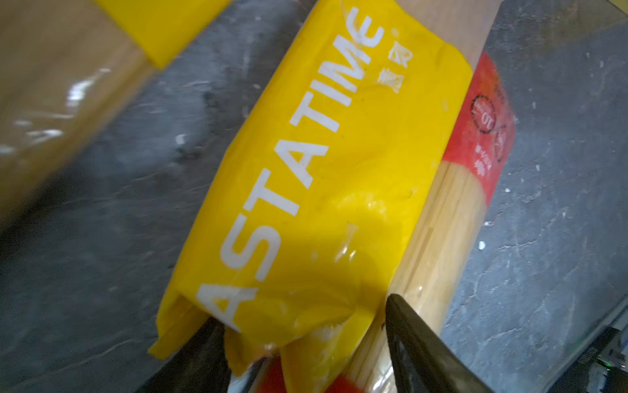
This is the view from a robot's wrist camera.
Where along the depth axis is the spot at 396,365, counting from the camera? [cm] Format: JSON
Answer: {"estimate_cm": 8.5}
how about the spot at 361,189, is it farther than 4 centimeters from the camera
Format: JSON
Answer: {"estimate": true}
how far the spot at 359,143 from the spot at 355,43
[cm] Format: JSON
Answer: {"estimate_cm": 4.0}
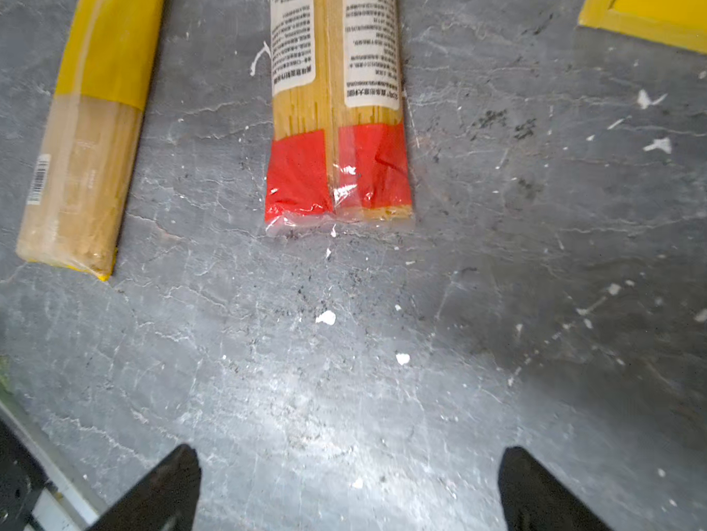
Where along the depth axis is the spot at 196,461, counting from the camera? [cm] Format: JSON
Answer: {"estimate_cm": 9.2}
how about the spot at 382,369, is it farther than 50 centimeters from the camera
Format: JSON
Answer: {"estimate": false}
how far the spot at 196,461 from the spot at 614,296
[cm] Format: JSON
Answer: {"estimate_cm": 19.5}
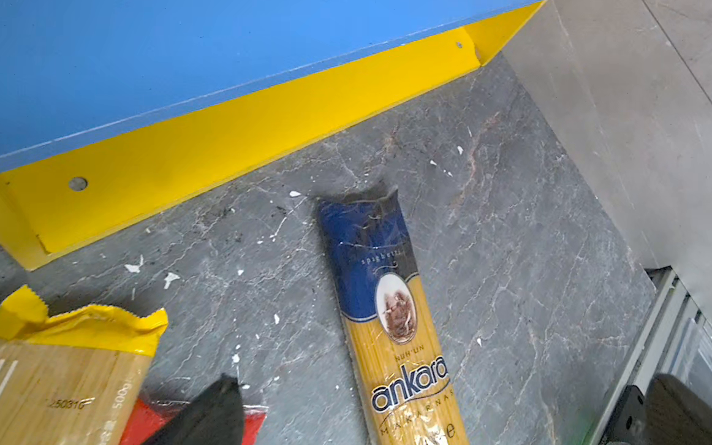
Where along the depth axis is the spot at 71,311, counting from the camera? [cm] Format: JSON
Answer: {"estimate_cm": 30.1}
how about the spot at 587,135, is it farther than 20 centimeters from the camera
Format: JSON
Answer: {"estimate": true}
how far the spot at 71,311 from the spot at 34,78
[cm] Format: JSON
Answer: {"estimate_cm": 14.2}
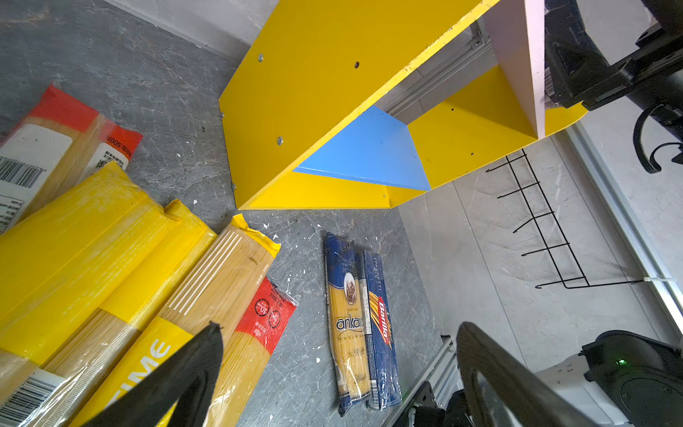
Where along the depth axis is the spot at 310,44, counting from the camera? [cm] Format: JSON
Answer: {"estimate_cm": 27.4}
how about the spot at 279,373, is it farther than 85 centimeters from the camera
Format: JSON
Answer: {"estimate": false}
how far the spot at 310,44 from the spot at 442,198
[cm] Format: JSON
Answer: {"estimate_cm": 64.5}
